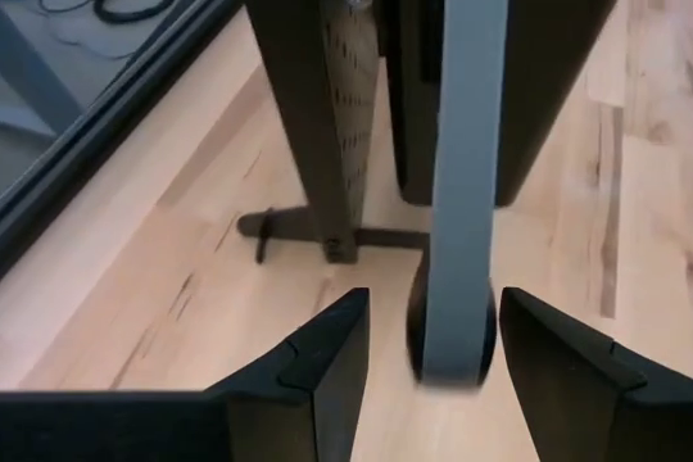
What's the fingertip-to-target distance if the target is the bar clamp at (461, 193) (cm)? Around 4.4 cm to the bar clamp at (461, 193).
